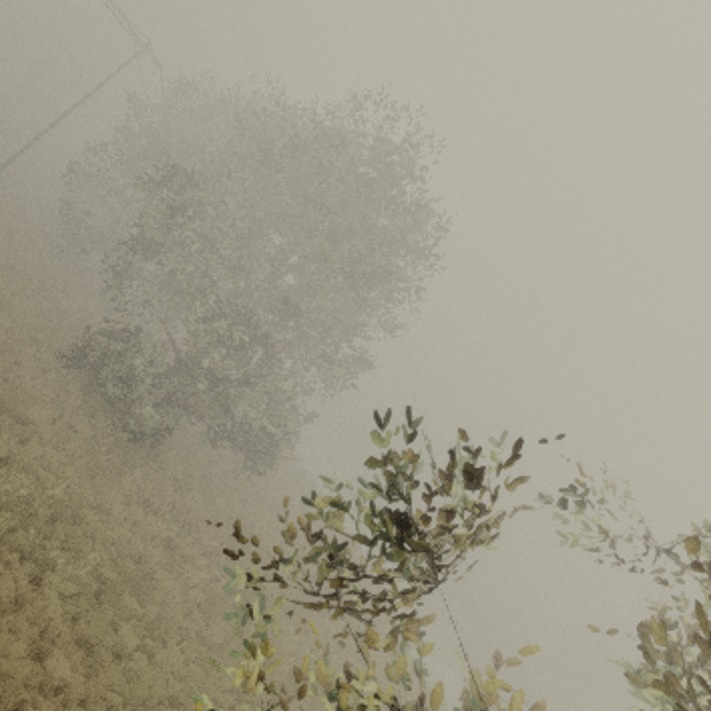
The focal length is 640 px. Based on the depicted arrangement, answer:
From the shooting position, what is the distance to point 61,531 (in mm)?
13909

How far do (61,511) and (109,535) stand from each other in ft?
6.56

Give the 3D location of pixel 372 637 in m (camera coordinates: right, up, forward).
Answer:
(0.11, -2.36, 5.39)

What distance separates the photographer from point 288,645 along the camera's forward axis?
65.1 ft

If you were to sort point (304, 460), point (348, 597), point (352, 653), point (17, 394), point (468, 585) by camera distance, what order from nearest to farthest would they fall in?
point (17, 394)
point (352, 653)
point (348, 597)
point (304, 460)
point (468, 585)

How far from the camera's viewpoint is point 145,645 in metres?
13.9

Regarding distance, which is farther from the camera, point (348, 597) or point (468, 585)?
point (468, 585)

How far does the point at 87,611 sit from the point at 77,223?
2575cm

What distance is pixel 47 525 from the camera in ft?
45.9

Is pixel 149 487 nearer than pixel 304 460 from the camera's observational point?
Yes

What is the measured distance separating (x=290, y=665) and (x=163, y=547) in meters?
5.08

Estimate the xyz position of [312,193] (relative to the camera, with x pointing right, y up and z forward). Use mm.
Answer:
(-1674, 5646, 22822)

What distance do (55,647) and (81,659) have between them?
57 cm

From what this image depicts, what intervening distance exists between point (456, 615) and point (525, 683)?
8.20 meters

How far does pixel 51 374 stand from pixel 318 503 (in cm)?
1806

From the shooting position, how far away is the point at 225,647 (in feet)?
53.7

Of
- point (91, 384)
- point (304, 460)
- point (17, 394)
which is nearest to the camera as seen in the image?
point (17, 394)

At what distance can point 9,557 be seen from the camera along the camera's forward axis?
37.5ft

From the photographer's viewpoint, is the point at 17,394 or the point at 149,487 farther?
the point at 149,487

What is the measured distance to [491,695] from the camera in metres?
5.06

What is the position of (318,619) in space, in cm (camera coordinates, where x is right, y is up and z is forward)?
(-157, -1027, 2470)

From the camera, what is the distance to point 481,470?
179 inches
